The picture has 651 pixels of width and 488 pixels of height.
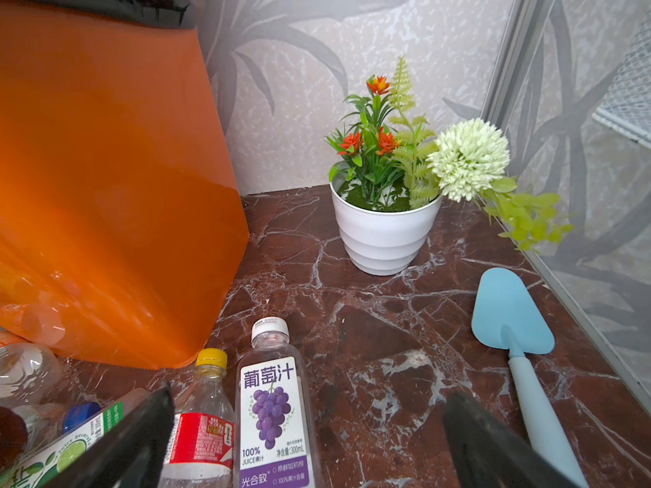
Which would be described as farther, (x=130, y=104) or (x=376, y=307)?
(x=376, y=307)

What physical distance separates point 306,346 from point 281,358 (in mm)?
54

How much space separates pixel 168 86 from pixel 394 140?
212mm

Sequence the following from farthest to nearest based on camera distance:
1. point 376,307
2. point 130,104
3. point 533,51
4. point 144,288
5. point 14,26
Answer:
1. point 533,51
2. point 376,307
3. point 144,288
4. point 130,104
5. point 14,26

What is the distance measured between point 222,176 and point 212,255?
0.313 feet

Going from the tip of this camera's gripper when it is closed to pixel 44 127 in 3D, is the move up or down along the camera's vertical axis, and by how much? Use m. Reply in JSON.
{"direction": "up", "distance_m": 0.111}

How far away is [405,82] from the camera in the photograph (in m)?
0.225

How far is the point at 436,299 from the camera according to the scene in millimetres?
344

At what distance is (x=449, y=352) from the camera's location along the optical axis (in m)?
0.299

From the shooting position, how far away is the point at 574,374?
0.279 meters

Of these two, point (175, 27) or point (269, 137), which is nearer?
point (175, 27)

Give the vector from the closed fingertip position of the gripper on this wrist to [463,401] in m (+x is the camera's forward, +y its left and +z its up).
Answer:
(-0.008, -0.049, 0.007)

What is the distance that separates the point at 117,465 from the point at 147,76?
0.795 ft

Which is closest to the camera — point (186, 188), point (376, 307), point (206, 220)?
point (186, 188)

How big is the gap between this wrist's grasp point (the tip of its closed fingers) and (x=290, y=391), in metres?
0.170

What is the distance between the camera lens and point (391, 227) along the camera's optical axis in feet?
0.950

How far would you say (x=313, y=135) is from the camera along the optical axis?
1.609 ft

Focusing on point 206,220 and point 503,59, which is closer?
point 206,220

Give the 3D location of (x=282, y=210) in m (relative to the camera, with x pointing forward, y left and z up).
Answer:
(0.483, 0.079, 0.054)

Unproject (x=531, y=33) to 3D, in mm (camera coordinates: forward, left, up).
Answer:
(395, -275, 266)

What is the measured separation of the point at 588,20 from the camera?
0.335 m

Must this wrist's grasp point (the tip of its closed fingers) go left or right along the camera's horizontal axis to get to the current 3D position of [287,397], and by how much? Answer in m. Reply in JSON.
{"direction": "left", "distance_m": 0.026}

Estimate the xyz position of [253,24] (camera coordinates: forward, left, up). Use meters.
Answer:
(0.383, 0.104, 0.291)

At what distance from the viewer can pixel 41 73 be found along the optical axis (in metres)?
0.135

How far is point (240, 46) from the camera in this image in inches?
15.66

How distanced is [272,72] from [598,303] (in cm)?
52.2

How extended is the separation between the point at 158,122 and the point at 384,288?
0.970ft
